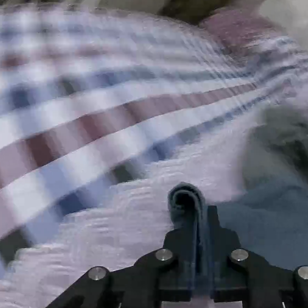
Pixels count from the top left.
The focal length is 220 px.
- Is the surface at column 106, row 103 or is the surface at column 160, row 24 the farther one from the camera?
- the surface at column 160, row 24
- Would you say the surface at column 130, row 104 lies more than 30 cm from where the camera is? Return a boolean.
- false
- When you look at this picture and think about how far things are from the camera, which would you say is nearer, the surface at column 149, row 295 or the surface at column 179, row 98?
- the surface at column 149, row 295
- Does the surface at column 193, row 132 sit beyond the 17 cm mark from the camera? Return a boolean.
- true
- What distance is the surface at column 229, row 162 from the camera at?
- 25.6 cm
